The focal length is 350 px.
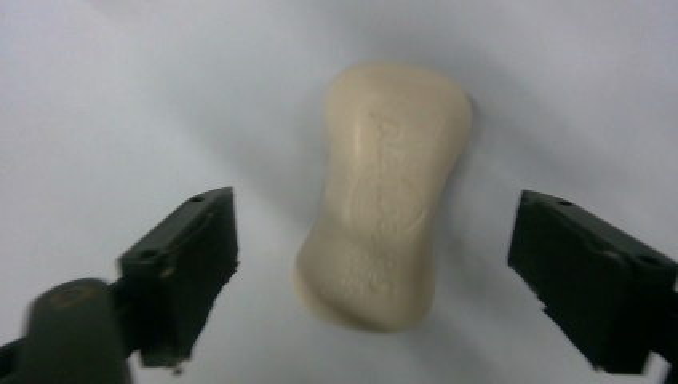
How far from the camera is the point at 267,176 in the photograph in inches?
5.67

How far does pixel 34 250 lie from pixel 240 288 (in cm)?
9.0

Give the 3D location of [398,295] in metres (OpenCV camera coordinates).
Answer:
(0.020, 0.034, 0.115)

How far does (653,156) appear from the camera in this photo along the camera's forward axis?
5.58 inches

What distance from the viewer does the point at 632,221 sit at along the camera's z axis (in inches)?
5.67

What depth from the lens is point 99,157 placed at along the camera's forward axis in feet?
0.472

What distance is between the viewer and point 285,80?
141 millimetres

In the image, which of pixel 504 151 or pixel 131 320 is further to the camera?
pixel 504 151

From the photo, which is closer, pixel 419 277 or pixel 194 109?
pixel 419 277

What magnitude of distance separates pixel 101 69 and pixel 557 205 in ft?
0.552

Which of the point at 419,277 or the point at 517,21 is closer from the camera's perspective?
the point at 419,277

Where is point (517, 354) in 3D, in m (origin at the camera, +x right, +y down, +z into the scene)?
(0.077, 0.070, 0.149)

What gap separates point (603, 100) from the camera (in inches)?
5.52

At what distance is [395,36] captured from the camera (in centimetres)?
13.9

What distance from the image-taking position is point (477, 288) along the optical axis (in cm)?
14.7

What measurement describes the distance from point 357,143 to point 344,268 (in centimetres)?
4.2

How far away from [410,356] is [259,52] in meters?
0.142
